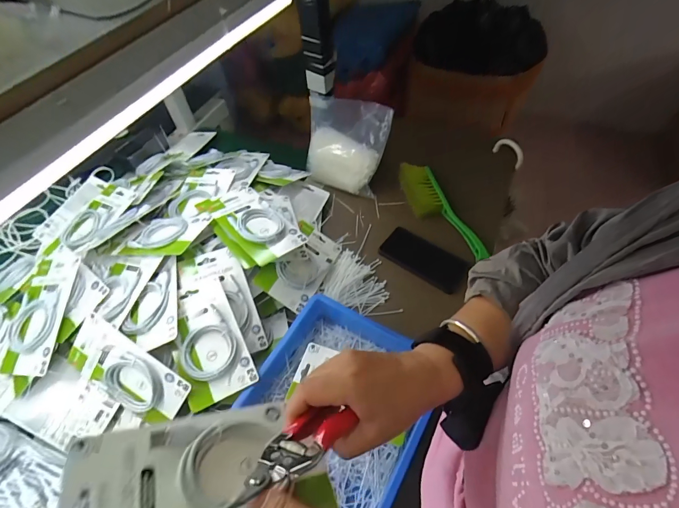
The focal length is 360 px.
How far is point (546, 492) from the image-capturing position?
0.196 m

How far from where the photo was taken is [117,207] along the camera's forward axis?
0.683 meters

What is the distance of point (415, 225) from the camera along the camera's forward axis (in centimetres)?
75.3

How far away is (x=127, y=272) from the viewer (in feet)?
1.899

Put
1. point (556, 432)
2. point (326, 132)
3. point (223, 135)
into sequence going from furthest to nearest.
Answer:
point (223, 135), point (326, 132), point (556, 432)

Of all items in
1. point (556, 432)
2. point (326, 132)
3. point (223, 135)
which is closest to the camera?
point (556, 432)

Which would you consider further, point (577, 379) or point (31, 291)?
point (31, 291)

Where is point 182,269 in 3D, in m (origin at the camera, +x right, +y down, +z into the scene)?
(-0.258, 0.025, 0.586)

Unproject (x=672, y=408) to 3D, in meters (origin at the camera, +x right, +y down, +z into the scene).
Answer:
(0.165, 0.077, 0.177)

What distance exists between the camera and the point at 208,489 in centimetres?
25.3

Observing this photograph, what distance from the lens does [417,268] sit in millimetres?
700

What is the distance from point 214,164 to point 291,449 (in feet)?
2.126

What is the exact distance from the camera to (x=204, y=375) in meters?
0.505

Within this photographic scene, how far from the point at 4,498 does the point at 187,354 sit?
23.3cm

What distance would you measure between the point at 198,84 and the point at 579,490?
1.376 metres

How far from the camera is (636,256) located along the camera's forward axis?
0.745 feet

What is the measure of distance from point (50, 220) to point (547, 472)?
985 millimetres

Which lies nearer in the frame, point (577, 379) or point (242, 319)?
point (577, 379)

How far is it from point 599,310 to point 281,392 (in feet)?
1.481

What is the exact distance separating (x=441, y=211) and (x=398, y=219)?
9.3cm

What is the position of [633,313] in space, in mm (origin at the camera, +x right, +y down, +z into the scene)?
(174, 35, 211)

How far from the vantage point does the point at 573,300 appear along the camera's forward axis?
0.249 meters
